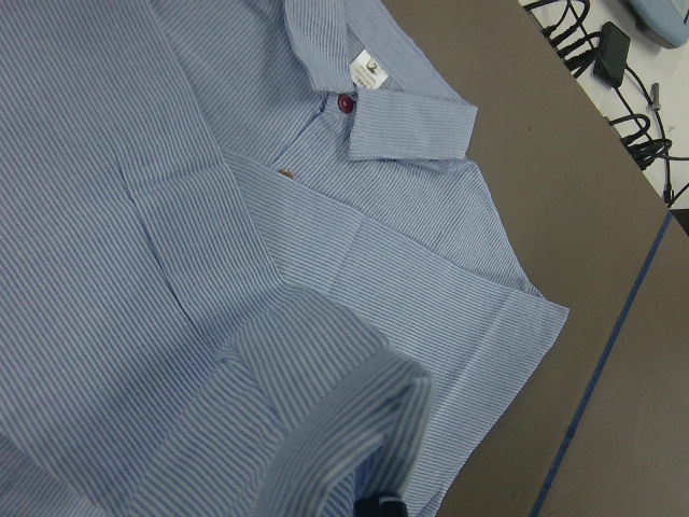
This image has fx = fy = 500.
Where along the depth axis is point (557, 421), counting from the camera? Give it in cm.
46.0 centimetres
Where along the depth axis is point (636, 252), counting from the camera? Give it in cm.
51.6 centimetres
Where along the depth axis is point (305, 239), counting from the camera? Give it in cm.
32.9 centimetres
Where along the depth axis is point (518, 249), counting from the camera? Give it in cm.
43.2 centimetres
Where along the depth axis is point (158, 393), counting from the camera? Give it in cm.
28.5 centimetres
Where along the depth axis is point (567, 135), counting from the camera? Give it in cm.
46.1 centimetres
